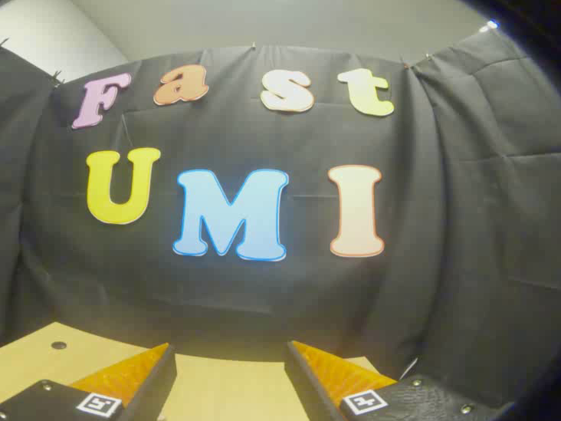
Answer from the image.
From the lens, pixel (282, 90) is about 77.2 cm away.
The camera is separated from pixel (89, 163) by 69.7 cm.
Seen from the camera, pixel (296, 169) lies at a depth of 73.8 cm.
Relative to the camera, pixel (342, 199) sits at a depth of 72.9 cm.
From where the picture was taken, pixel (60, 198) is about 66.7 cm away.
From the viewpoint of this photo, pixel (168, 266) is 66.9 cm away.
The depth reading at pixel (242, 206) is 71.2 cm.
